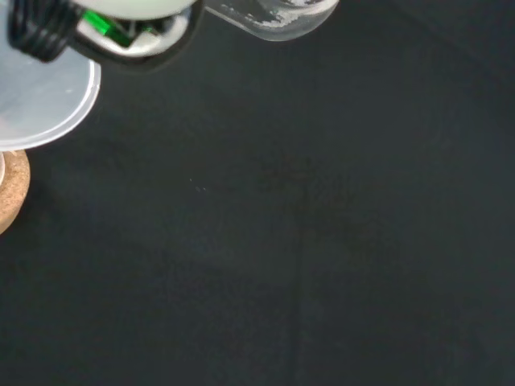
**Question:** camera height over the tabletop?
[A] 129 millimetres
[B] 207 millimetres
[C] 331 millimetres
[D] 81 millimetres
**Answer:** C

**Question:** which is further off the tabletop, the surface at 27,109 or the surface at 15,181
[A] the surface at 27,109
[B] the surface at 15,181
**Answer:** A

